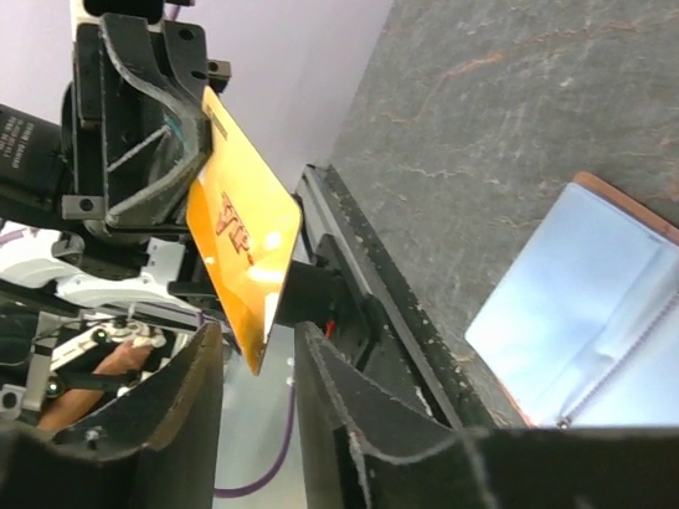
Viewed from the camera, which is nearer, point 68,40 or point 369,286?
point 369,286

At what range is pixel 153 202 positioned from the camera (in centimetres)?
20.6

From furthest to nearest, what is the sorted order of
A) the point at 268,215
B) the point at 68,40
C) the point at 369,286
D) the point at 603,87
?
the point at 68,40 > the point at 369,286 > the point at 603,87 > the point at 268,215

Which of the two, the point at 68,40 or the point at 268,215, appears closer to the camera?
the point at 268,215

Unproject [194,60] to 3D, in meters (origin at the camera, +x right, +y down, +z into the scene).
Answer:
(-0.068, -0.091, 0.246)

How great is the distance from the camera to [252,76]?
694 millimetres

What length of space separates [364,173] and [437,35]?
0.465 feet

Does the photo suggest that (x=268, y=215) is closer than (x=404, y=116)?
Yes

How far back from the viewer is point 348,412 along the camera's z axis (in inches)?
3.26

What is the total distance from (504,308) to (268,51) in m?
0.523

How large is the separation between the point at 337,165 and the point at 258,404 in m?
0.310

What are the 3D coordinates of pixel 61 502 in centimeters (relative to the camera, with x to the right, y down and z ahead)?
(-2.2, 1.9, 3.8)

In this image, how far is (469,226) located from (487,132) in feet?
0.216

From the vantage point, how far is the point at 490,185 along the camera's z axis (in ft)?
1.148

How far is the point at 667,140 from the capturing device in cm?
24.5

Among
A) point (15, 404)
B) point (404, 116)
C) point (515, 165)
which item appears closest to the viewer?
point (515, 165)

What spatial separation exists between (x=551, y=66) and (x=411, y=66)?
0.702 feet

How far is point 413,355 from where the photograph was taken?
377mm

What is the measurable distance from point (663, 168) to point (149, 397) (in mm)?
234

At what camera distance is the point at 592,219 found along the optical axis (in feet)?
0.815

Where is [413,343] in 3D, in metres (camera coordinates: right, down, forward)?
(0.050, 0.062, 0.381)

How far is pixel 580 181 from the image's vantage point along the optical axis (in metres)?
0.273

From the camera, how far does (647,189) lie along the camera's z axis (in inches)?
9.67
